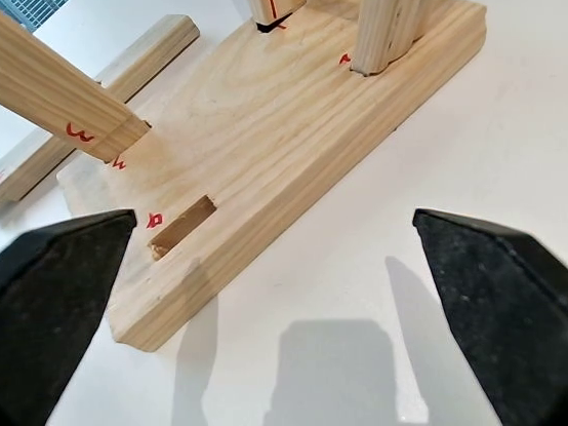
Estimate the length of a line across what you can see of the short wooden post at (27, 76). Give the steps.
True span ≈ 3.7 cm
Edges: (5, 106), (49, 48)
Span in pixels = √((49 − 5)² + (106 − 48)²) = 73 px
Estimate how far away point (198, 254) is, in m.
0.14
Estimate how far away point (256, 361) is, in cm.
13.4
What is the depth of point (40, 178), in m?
0.25
